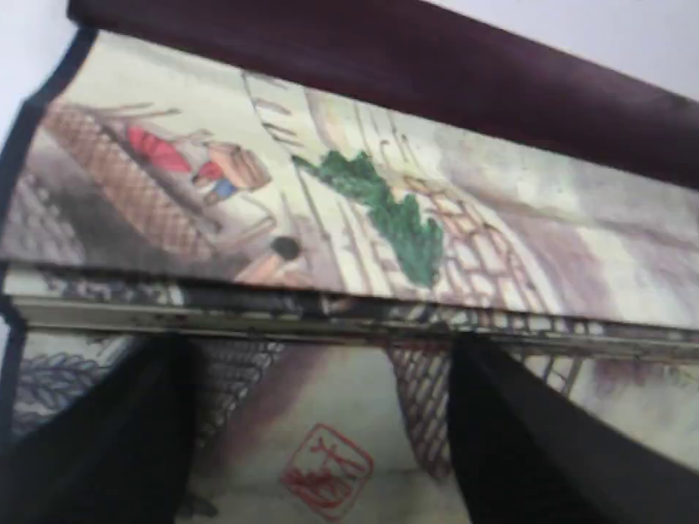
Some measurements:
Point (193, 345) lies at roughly 11.7cm from the camera.
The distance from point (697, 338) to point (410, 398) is 6.9cm.
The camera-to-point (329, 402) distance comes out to 12.5cm.
